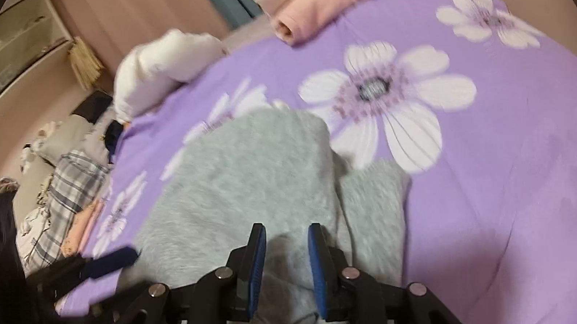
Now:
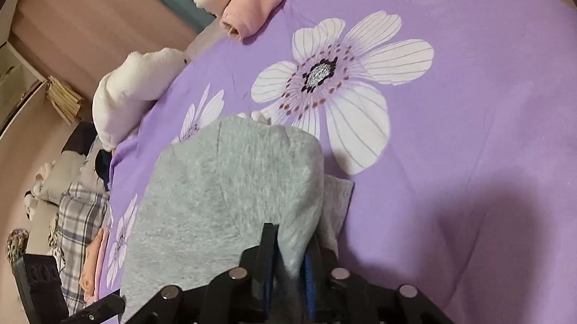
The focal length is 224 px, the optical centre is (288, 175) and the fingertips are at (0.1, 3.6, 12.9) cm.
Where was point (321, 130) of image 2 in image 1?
[379, 135]
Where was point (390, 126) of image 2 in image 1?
[442, 140]
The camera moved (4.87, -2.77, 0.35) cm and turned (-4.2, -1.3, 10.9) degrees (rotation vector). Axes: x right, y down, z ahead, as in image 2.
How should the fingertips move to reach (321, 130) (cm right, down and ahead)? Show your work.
Same point in image 1: (379, 135)
Lens distortion: too large to triangulate
Depth: about 17.3 cm
Right of the camera = (x - centre x) * depth / focal length = (321 - 288) * 17.3 / 224 = 2.5 cm
Down from the camera = (y - centre y) * depth / focal length = (130 - 175) * 17.3 / 224 = -3.5 cm
Offset = (right, down, depth) - fingertips = (2.5, -3.5, 17.3) - (0.1, 3.6, 12.9) = (2.4, -7.1, 4.4) cm
Would closing now pinch that exact spot? no
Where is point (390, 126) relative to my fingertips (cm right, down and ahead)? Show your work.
Same point in image 1: (442, 140)
Lens distortion: too large to triangulate
Depth: about 13.4 cm
Right of the camera: about 6.7 cm
Down from the camera: about -3.3 cm
Offset = (right, down, depth) - fingertips = (6.7, -3.3, 13.4) - (0.1, 3.6, 12.9) = (6.6, -6.9, 0.5) cm
Would closing now pinch that exact spot? no
